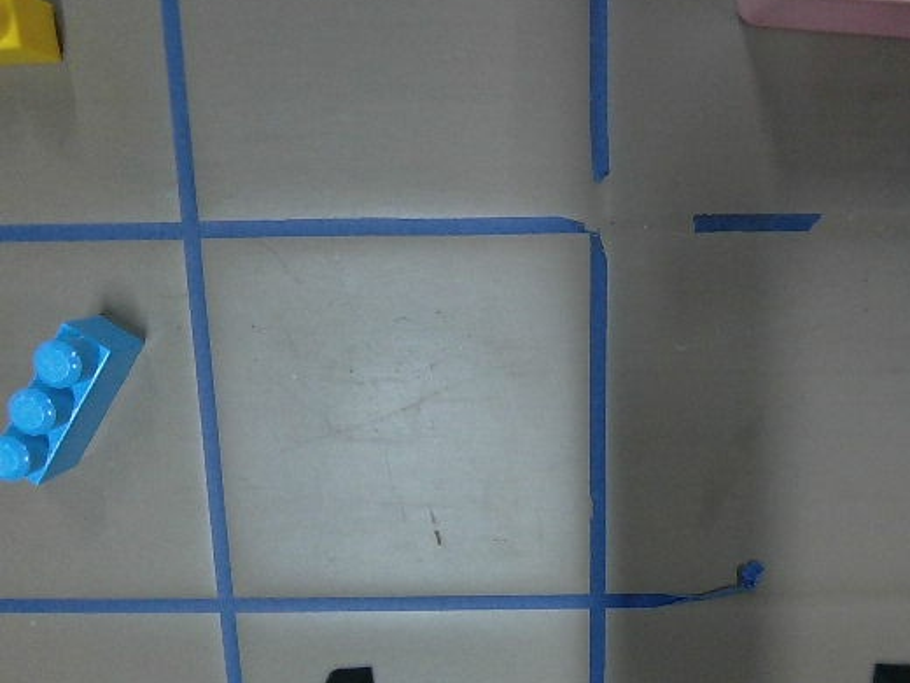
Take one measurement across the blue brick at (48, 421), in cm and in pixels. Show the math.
True size ~ 10.1 cm
Endpoints: (16, 479), (106, 319)
Apparent size = sqrt((106 - 16)**2 + (479 - 319)**2) = 184 px
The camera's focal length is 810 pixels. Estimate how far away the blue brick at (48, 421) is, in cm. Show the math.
Distance = focal length * true size / apparent size = 810 * 10.1 / 184 = 44.5 cm
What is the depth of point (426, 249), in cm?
48.0
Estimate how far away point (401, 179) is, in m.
0.472
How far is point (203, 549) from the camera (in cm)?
51.9
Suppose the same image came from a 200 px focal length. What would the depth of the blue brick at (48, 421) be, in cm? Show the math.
Distance = focal length * true size / apparent size = 200 * 10.1 / 184 = 11.0 cm
